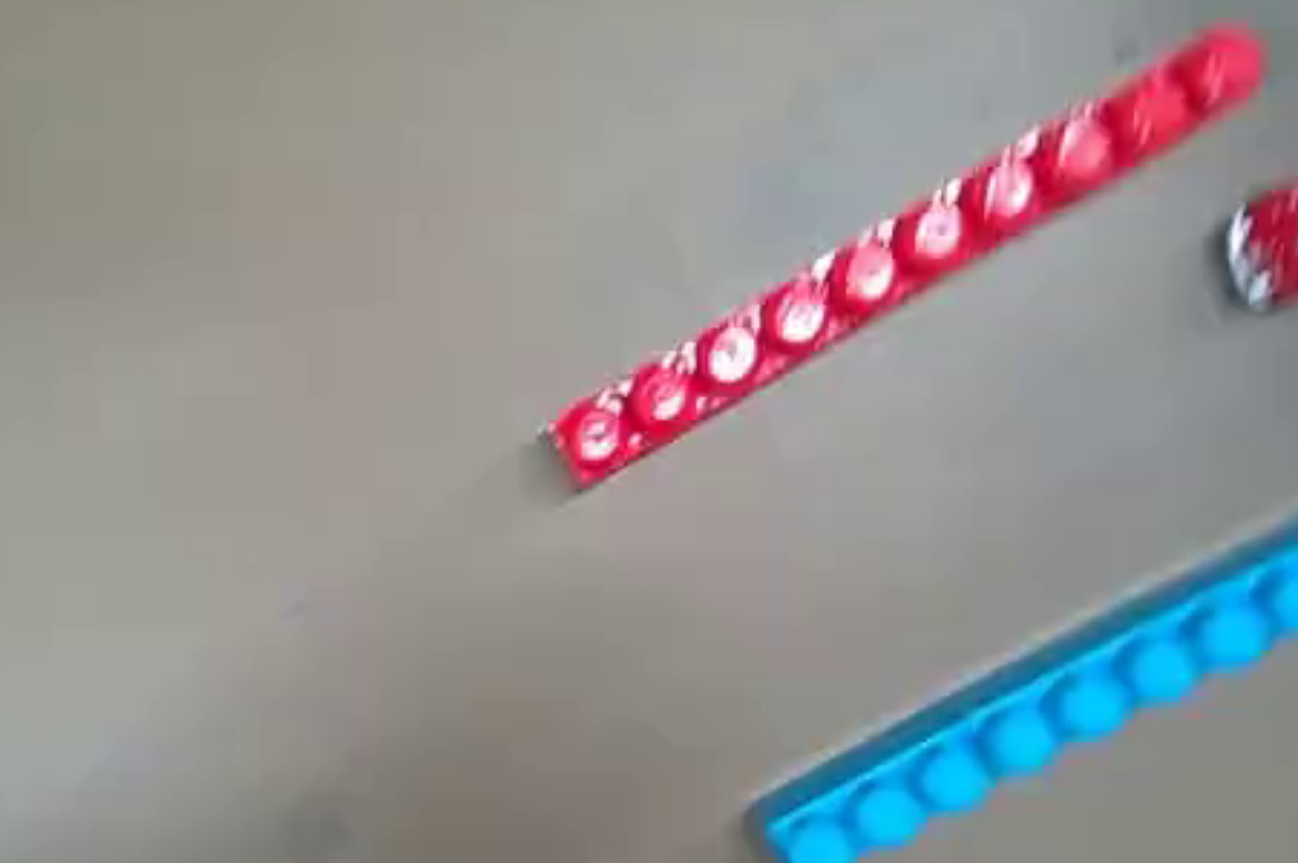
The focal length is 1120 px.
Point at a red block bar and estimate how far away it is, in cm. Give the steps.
Pixel: (1103, 136)
Opposite edges: (563, 454), (1258, 46)
Span in the image = √((1258 - 563)² + (454 - 46)²) = 806 px
Physical span ≈ 31.3 cm
Distance from the camera = focal length · physical span / span in the image = 1120 · 31.3 / 806 = 43.5 cm
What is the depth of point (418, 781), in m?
0.53
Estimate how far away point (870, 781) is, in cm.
48.2
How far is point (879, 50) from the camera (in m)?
0.48
